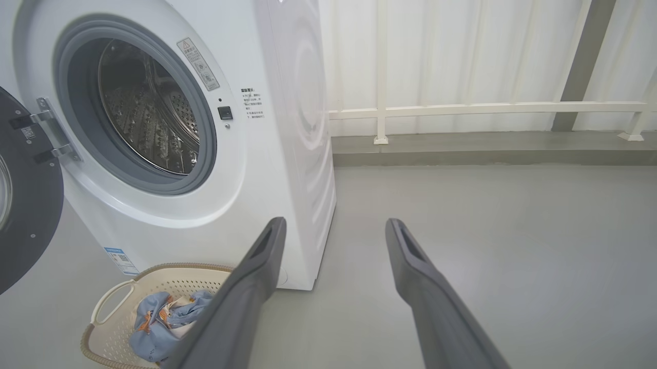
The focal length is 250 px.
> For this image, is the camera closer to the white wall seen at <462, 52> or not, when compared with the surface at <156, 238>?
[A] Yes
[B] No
[B] No
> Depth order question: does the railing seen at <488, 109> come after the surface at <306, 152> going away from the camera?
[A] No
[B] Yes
[B] Yes
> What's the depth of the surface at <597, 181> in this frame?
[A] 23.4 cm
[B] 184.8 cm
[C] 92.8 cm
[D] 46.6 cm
[C] 92.8 cm
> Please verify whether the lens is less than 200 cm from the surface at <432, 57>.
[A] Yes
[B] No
[A] Yes
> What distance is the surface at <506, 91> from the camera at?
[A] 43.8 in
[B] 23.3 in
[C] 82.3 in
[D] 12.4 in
[A] 43.8 in
